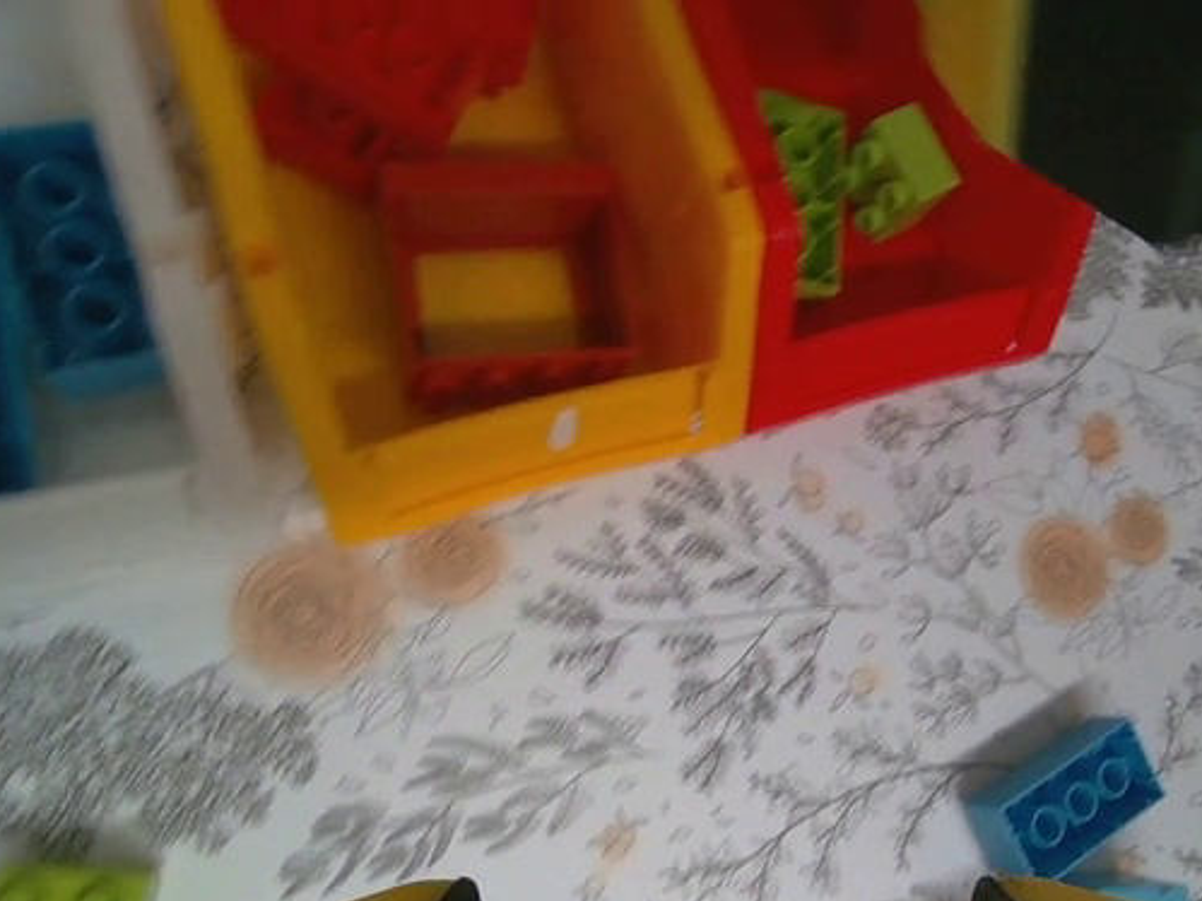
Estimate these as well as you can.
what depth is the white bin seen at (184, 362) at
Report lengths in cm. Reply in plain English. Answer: In camera coordinates, the white bin seen at (184, 362) has a depth of 19.4 centimeters.
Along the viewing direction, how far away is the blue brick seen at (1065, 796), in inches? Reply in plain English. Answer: The blue brick seen at (1065, 796) lies at roughly 12.3 inches from the camera.
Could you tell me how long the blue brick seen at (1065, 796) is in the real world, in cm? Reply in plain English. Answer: The estimated length of the blue brick seen at (1065, 796) is 6.9 centimeters.
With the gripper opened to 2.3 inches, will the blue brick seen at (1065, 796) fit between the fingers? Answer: Yes.
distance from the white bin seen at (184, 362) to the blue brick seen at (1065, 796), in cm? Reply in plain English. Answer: A string stretched from the white bin seen at (184, 362) to the blue brick seen at (1065, 796) would measure 28.2 centimeters.
